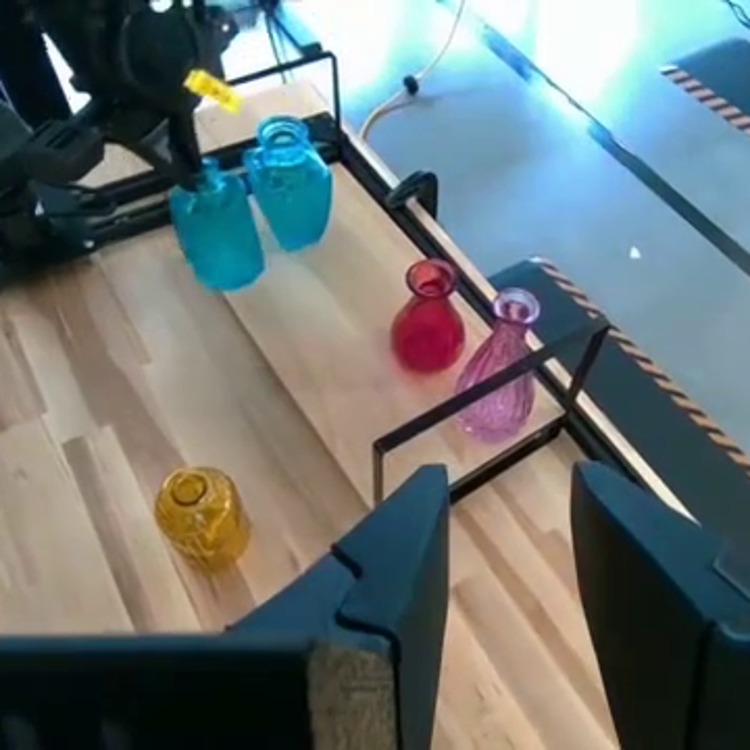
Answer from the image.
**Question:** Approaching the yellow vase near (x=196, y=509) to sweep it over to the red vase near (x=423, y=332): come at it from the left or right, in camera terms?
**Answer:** left

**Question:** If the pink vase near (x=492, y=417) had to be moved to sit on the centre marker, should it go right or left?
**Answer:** left

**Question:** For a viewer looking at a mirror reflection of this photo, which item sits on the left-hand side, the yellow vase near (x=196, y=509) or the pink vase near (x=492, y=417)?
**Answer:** the pink vase

